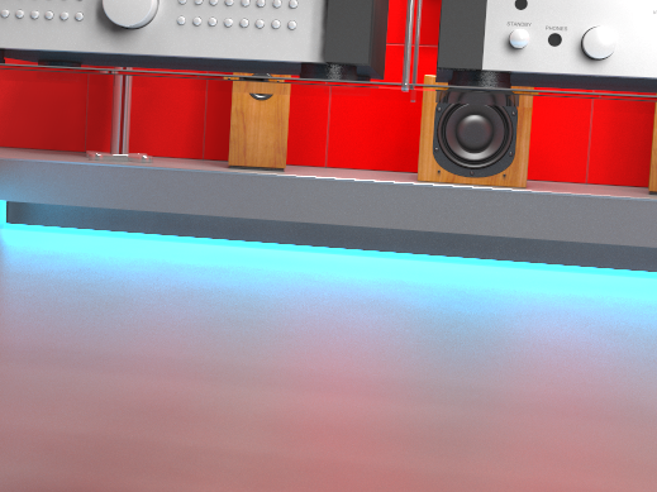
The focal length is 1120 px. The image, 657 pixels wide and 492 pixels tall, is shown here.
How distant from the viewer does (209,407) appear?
5.59 feet

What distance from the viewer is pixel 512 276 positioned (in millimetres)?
3476

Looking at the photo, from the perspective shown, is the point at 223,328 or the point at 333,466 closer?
the point at 333,466

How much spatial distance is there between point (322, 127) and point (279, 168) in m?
0.56

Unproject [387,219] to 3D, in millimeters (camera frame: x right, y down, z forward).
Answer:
(191, -88, 3689)

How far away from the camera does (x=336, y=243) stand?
3914mm

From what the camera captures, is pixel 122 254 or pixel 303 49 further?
pixel 122 254

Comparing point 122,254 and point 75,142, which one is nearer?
point 122,254

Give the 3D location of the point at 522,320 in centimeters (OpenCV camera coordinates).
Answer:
(45, 17, 269)

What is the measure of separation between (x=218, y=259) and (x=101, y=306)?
37.0 inches

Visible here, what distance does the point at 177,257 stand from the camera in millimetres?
3393

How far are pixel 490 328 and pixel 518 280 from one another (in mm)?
867

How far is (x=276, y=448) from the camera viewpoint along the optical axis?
1527 millimetres

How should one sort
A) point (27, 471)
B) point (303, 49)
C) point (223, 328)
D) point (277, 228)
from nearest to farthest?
point (303, 49) → point (27, 471) → point (223, 328) → point (277, 228)

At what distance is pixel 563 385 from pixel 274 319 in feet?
2.27

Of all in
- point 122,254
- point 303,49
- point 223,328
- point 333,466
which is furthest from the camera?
point 122,254

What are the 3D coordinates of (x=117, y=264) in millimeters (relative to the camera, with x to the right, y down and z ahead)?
(-598, 54, 3142)

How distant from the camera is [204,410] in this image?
1688 millimetres

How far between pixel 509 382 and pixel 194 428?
672 mm

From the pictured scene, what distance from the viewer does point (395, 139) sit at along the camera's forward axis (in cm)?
445

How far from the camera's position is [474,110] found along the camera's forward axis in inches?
150

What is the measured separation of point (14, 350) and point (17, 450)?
0.59 metres

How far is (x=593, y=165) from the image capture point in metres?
4.39
